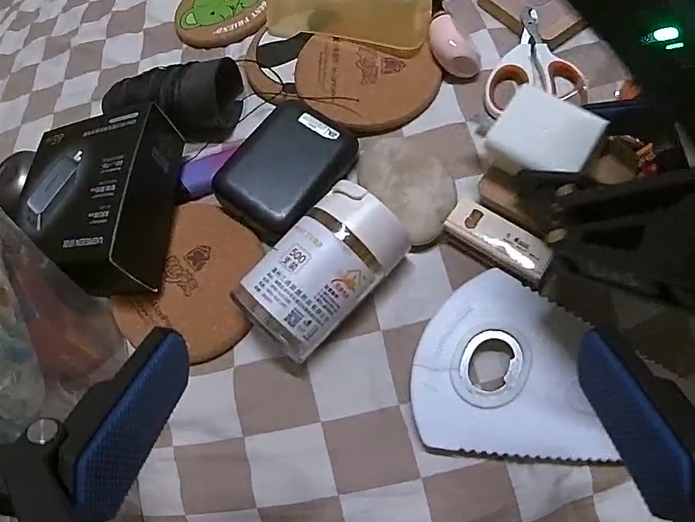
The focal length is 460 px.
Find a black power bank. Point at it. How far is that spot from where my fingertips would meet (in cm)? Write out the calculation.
Where the fingertips would meet: pixel (378, 319), depth ≈ 13.1 cm
Black power bank: pixel (283, 168), depth ≈ 25.3 cm
Forward = object depth - fingertip depth = 25.3 - 13.1 = 12.2 cm
Right of the fingertips ≈ -5.3 cm
Down from the fingertips ≈ -5.1 cm
Distance = √(forward² + right² + down²) = √(12.2² + (-5.3)² + (-5.1)²) = 14.2 cm
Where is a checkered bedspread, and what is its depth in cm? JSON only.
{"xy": [307, 511], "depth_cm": 17.8}
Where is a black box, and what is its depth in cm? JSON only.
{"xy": [98, 194], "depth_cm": 21.2}
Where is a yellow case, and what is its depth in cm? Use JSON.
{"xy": [346, 10], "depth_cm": 29.6}
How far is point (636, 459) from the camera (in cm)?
7.4
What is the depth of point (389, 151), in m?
0.253
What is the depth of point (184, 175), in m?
0.271
